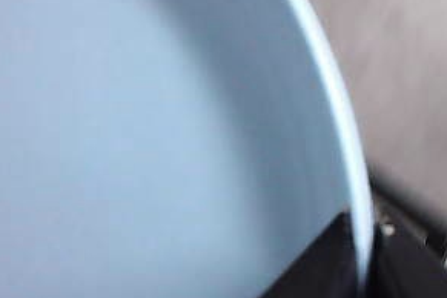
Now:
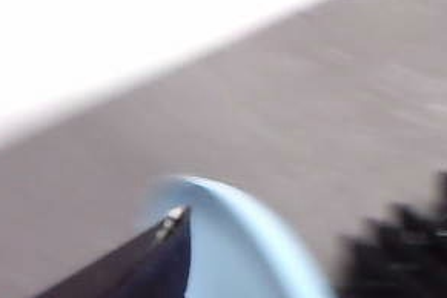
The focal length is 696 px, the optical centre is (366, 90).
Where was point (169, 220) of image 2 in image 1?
on the gripper
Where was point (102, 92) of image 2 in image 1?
out of view
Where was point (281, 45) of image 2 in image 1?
out of view
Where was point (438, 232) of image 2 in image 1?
out of view
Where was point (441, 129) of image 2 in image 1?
hidden
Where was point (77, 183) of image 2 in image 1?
out of view
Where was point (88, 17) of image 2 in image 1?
out of view
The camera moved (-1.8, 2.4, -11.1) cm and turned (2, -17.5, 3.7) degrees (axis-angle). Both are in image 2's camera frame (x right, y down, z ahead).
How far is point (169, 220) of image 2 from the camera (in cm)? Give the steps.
Match in image 1: it moves with the camera, so can't triangulate
Depth by eye ~ 12.5 cm
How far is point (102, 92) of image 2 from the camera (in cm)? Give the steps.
Match in image 1: out of view, so can't triangulate
Depth by eye ~ 80.1 cm
